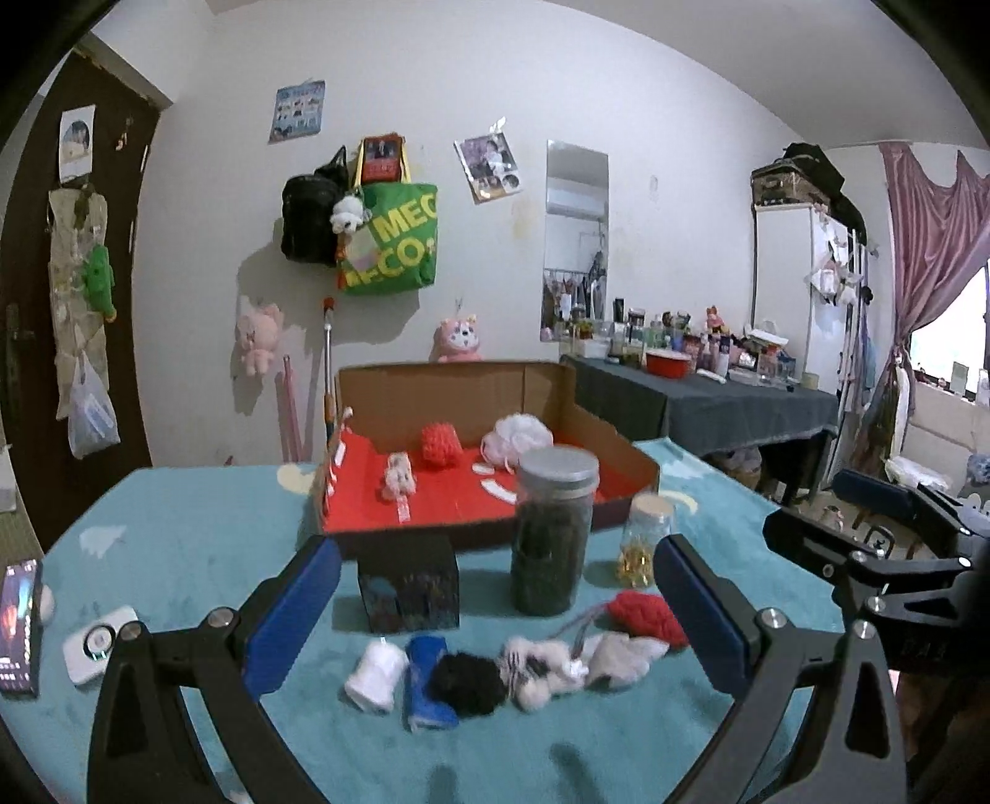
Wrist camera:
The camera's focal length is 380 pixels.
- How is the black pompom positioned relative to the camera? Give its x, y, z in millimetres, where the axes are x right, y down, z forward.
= (-16, 143, 179)
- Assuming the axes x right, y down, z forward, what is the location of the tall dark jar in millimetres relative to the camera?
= (37, 71, 245)
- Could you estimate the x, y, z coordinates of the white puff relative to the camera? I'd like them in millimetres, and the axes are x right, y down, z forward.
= (29, 9, 518)
